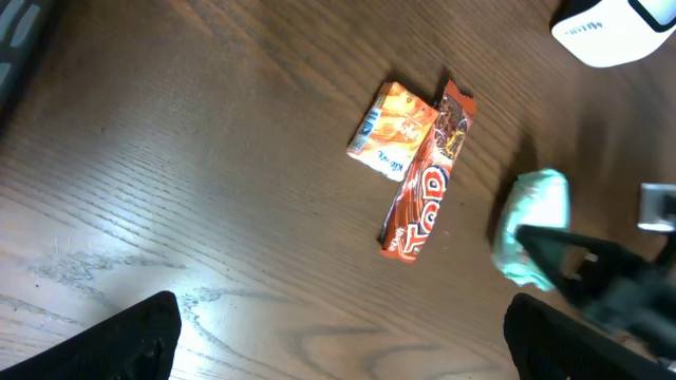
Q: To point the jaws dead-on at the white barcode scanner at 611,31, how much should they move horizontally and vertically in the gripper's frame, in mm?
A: In the gripper's own frame, pointing the fingers straight at the white barcode scanner at 611,31 calls for a shift of 254 millimetres to the right and 67 millimetres up.
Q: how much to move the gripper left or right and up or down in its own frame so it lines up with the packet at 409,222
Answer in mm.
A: The in-plane displacement from the gripper axis to the packet at 409,222 amounts to 66 millimetres to the right and 100 millimetres down.
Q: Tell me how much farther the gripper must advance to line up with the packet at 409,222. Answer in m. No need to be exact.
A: It's 0.21 metres.
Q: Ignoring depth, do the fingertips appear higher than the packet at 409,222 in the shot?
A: No.
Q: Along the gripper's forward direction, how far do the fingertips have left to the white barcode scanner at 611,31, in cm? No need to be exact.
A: Looks like 28 centimetres.
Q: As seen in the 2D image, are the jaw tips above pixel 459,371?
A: Yes.
